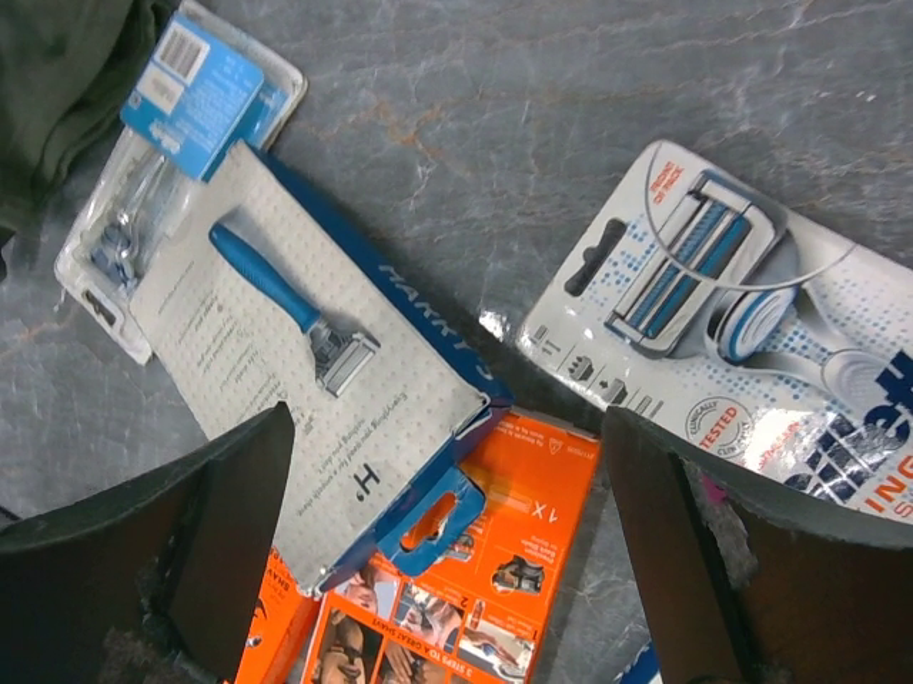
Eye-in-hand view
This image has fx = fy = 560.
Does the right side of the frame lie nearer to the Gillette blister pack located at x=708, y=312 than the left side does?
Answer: Yes
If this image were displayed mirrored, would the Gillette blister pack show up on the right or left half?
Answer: Left
